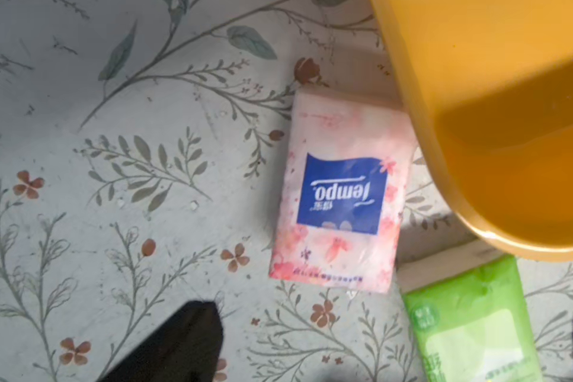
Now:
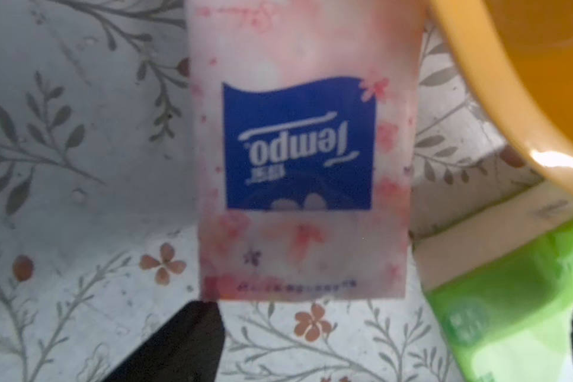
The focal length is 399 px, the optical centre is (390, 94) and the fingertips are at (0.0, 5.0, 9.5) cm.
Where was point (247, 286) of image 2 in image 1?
[299, 272]
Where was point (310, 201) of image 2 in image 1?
[343, 225]
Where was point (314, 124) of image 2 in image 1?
[352, 181]
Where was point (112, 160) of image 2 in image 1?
[219, 185]
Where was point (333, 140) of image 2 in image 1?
[361, 192]
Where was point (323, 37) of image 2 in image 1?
[364, 136]
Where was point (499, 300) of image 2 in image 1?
[446, 304]
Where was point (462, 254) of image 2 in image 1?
[427, 274]
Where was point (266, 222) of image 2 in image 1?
[317, 234]
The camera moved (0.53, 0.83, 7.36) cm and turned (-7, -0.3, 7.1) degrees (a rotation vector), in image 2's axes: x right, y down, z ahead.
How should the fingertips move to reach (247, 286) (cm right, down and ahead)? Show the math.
Same point in image 1: (299, 272)
Lens distortion: small
Corrected for the turn = (299, 272) rotated by (7, 0.3, -7.1) degrees = (324, 225)
Parallax in x = 324 - 247 = 77 px
Pixels from centre = 324 - 390 = -66 px
Depth = (focal length · move right - pixels from centre · move ahead) / parallax = (399 · 0.53 - (-66) · 7.36) / 77 = (211.47 - (-485.76)) / 77 = 697.23 / 77 = 9.1 cm
Right of the camera ≈ -3.2 cm
Down from the camera ≈ 4.1 cm
From the fingertips = (right, down, depth) - fingertips = (-3.2, 4.1, 9.1) - (0.0, 5.0, 9.5) = (-3.2, -0.9, -0.4) cm
Between the fingers? maybe
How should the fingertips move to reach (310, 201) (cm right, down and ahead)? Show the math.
Same point in image 1: (343, 225)
Lens distortion: small
Corrected for the turn = (343, 225) rotated by (7, 0.3, -7.1) degrees = (360, 177)
Parallax in x = 360 - 310 = 50 px
Pixels from centre = 360 - 390 = -30 px
Depth = (focal length · move right - pixels from centre · move ahead) / parallax = (399 · 0.53 - (-30) · 7.36) / 50 = (211.47 - (-220.8)) / 50 = 432.27 / 50 = 8.6 cm
Right of the camera = (x - centre x) · depth / focal length = (310 - 390) · 8.6 / 399 = -1.7 cm
Down from the camera = (y - centre y) · depth / focal length = (201 - 94) · 8.6 / 399 = 2.3 cm
From the fingertips = (right, down, depth) - fingertips = (-1.7, 2.3, 8.6) - (0.0, 5.0, 9.5) = (-1.7, -2.7, -0.9) cm
Between the fingers? no
